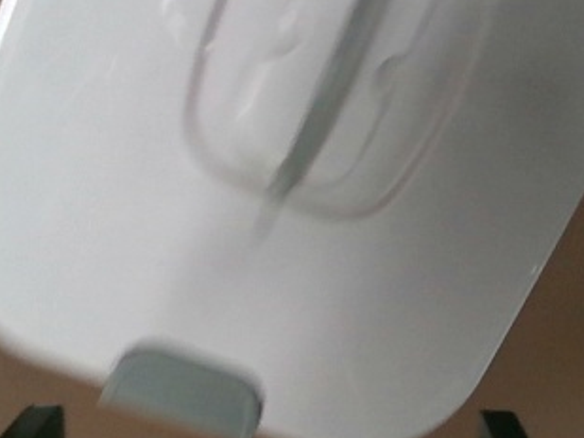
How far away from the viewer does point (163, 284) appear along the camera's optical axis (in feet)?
1.001

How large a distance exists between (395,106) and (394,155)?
0.067 feet

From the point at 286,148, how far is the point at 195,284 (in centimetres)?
6.7

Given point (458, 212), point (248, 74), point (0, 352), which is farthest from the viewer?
point (0, 352)

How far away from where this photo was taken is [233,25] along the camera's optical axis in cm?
28.2

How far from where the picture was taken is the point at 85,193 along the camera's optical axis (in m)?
0.291

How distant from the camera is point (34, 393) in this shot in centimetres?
47.6

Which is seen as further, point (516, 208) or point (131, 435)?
point (131, 435)

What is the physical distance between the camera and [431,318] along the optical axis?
1.059 feet

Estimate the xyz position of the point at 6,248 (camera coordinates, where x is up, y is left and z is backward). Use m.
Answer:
(-0.011, 0.113, -0.296)

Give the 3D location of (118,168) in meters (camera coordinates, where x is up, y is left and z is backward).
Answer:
(0.020, 0.068, -0.288)

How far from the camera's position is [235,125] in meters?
0.290

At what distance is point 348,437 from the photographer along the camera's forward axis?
0.336 m

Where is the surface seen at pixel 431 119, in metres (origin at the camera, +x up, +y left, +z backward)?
(0.042, -0.059, -0.302)

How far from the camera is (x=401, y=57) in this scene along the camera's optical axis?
0.295m

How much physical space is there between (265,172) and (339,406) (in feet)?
0.366

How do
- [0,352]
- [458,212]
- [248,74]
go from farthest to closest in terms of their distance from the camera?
[0,352] > [458,212] > [248,74]

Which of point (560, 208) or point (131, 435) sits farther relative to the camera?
point (131, 435)

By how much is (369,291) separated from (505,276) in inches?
2.45

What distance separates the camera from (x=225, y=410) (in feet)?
1.037

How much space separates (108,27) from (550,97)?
0.600 feet

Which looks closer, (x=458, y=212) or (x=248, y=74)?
(x=248, y=74)

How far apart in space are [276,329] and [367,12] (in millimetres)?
137
